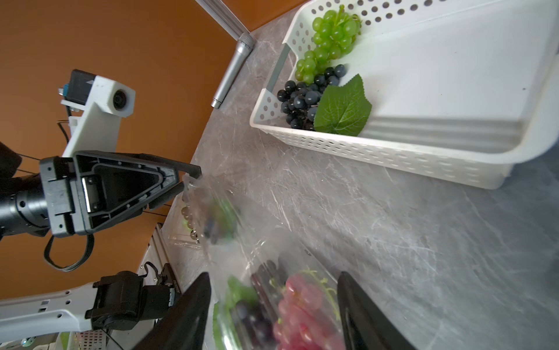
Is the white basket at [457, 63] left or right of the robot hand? Right
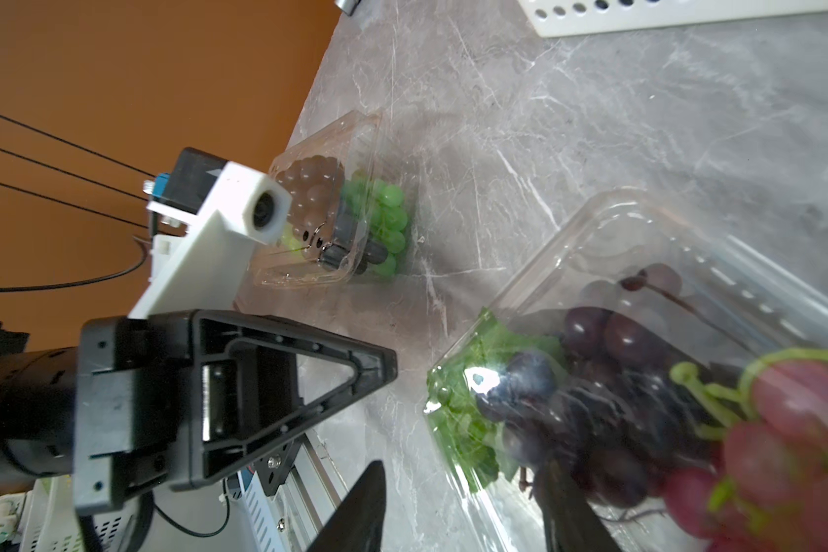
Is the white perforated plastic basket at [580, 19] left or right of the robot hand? Right
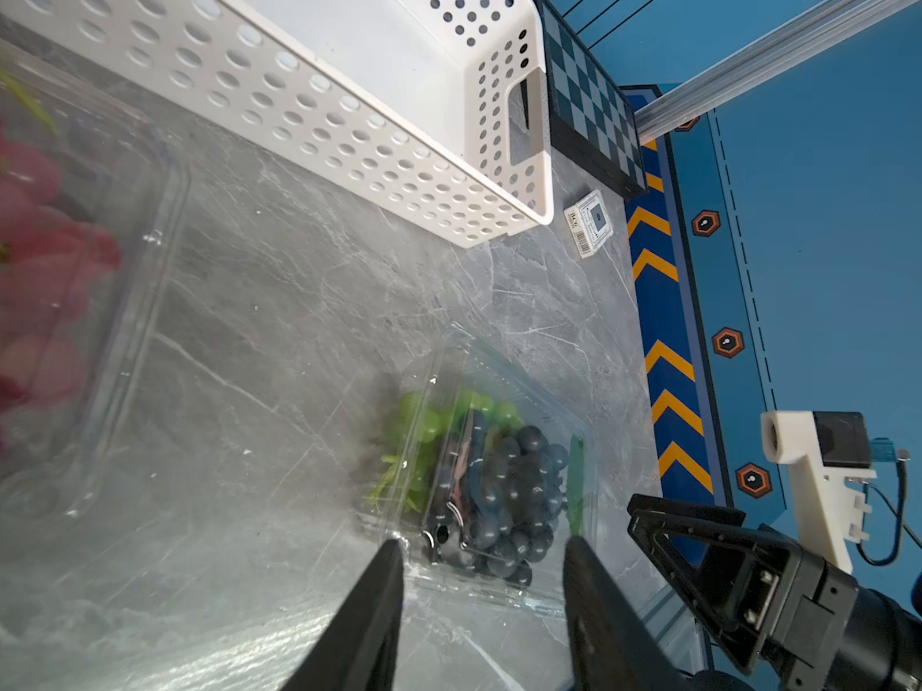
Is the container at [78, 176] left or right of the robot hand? Left
